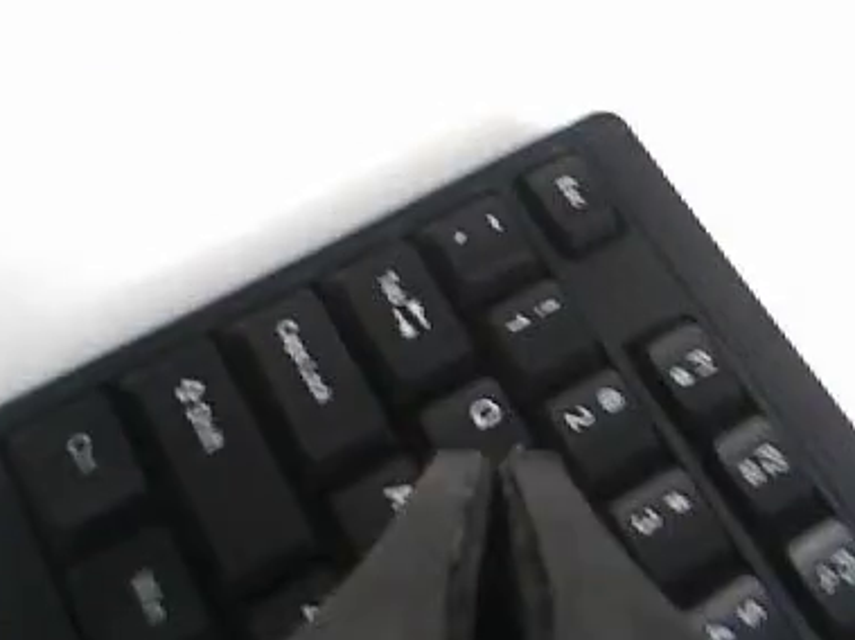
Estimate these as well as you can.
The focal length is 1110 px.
[request] how far r the fingers from the keyboard at pixel <143, 523>
In mm, please.
[reply] 77 millimetres
